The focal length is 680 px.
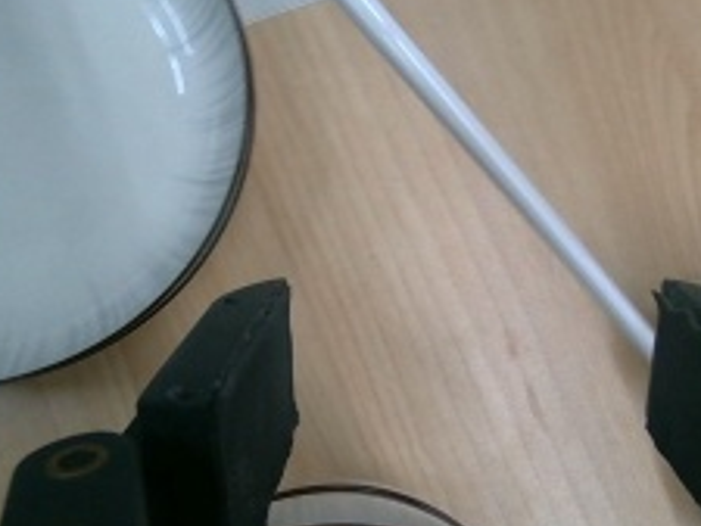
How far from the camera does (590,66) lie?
27.2 centimetres

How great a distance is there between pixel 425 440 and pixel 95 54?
0.180m

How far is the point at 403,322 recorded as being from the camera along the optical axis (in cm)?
25.2

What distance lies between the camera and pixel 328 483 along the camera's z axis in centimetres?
24.0

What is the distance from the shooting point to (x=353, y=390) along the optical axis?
0.810ft

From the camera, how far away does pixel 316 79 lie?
0.265 metres

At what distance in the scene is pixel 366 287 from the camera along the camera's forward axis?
25.3cm

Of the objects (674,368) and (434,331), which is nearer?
(674,368)

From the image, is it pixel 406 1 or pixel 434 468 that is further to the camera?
pixel 406 1

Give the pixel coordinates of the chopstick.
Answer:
[456, 113]

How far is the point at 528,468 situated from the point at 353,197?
4.76 inches

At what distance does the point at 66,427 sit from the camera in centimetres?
24.0

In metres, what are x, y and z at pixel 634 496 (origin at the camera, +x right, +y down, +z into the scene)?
(0.108, 0.089, 0.245)

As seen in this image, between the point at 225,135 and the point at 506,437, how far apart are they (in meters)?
0.146

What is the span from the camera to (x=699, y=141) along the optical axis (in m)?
0.269

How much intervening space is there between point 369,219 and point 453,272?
0.038 meters

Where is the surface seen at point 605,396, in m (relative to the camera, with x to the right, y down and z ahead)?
(0.098, 0.052, 0.250)

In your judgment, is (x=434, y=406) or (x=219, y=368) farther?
(x=434, y=406)
